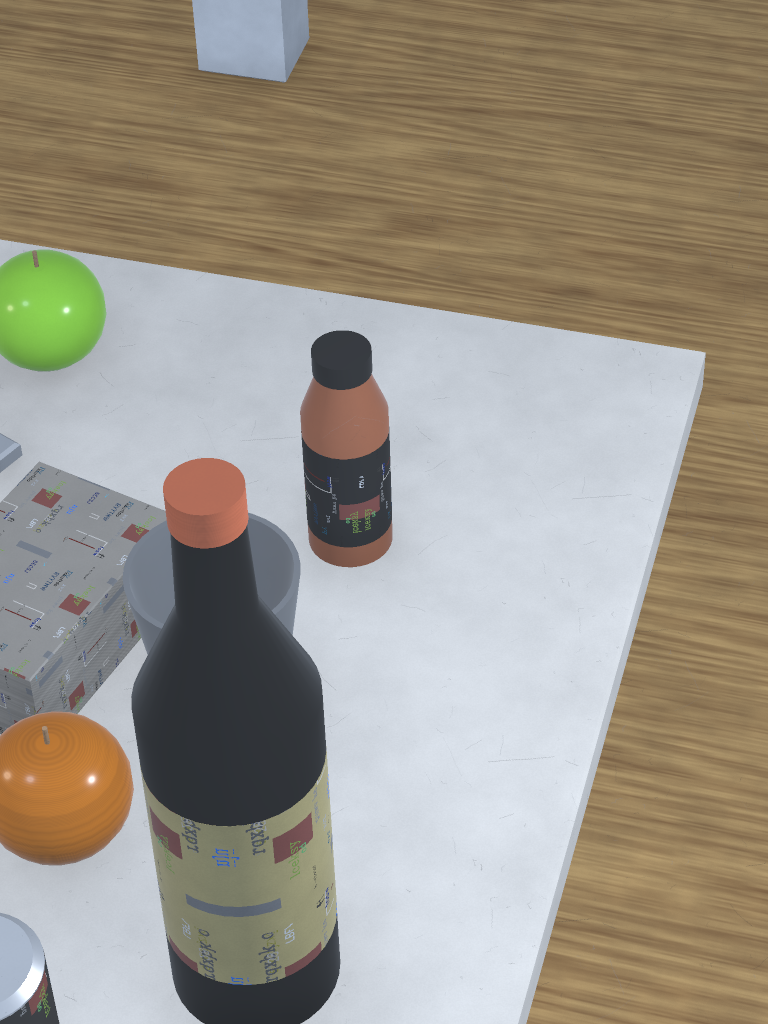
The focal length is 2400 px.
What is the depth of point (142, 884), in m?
1.117
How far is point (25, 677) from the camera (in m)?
1.136
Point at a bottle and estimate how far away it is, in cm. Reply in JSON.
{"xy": [235, 775], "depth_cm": 92.9}
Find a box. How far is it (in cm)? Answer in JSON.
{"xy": [64, 590], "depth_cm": 117.6}
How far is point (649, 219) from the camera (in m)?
2.683
